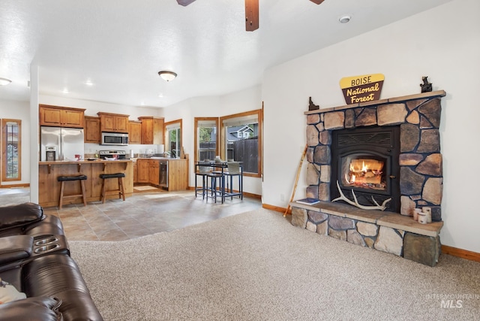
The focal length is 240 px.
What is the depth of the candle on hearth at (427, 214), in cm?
261.1
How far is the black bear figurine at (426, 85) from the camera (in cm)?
274.0
